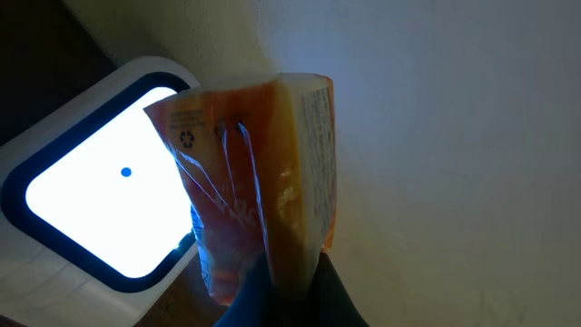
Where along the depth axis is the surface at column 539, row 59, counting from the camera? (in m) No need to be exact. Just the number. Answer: 0.12
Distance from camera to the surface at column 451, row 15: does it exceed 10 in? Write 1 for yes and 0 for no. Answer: 0
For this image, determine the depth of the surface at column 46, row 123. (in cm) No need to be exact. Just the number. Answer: 11
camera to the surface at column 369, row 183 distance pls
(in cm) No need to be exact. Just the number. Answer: 21
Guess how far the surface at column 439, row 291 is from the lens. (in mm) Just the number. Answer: 250
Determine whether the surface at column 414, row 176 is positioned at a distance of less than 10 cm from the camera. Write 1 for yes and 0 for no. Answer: 0
